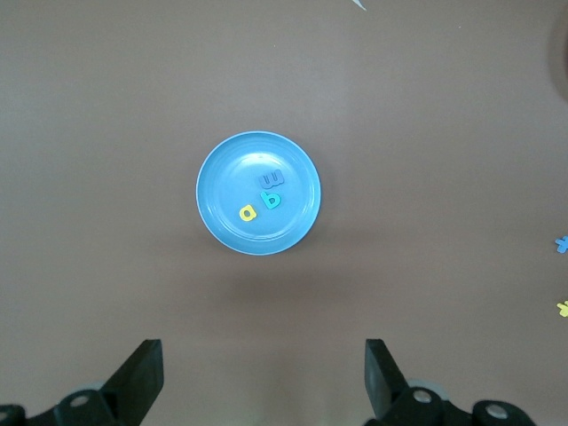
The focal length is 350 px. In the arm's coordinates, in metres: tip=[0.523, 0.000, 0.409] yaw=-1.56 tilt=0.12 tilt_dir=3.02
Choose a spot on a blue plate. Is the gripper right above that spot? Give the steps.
Blue plate: pixel (259, 190)
Spot straight below the gripper: (284, 203)
Gap right in the picture ≈ -0.040 m
Gap up in the picture ≈ 0.022 m
Picture right, in the arm's axes = (cos(yaw), sin(yaw)) = (cos(-1.56), sin(-1.56)) = (0.011, -1.000)
Picture up, in the arm's axes = (-sin(yaw), cos(yaw)) = (1.000, 0.011)
Move = gap right * picture right + gap up * picture up = -0.040 * (0.011, -1.000) + 0.022 * (1.000, 0.011) = (0.022, 0.040) m
New position = tip + move = (0.523, 0.000) + (0.022, 0.040) = (0.545, 0.040) m
Distance to move = sqrt(0.022^2 + 0.040^2) = 0.046 m
Lined up (within 0.02 m)? 0.046 >= 0.02, so no
